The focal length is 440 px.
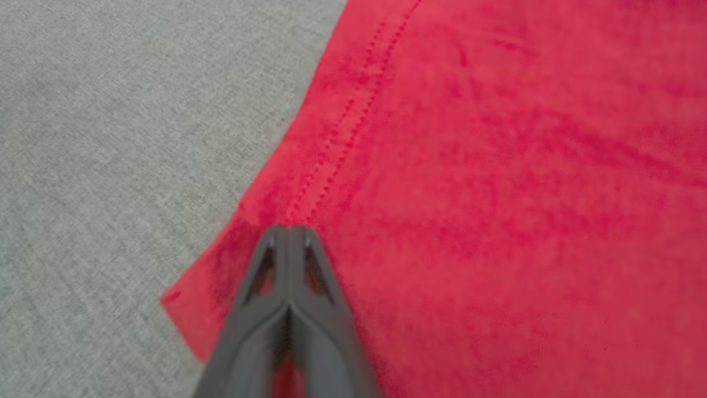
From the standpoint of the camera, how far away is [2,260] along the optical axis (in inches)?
5.18

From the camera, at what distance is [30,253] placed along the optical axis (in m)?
0.131

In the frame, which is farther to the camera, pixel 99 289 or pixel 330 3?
pixel 330 3

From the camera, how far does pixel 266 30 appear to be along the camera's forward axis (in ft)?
0.596

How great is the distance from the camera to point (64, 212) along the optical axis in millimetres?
139

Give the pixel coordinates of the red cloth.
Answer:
[574,164]

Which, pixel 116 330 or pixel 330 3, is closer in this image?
pixel 116 330

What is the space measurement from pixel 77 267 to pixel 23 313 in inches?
0.85

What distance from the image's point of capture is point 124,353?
0.364 ft

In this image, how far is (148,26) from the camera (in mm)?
194

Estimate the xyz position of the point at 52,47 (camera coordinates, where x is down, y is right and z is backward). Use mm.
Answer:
(-75, -146, -195)

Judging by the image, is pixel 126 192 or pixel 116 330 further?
pixel 126 192

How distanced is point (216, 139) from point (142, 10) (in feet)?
0.347

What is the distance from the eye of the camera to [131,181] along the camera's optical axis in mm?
142

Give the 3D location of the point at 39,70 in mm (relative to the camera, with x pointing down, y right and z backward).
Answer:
(-61, -146, -186)

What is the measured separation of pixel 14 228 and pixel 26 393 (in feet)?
0.197

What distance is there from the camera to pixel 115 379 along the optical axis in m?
0.108

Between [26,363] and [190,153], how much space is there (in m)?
0.082
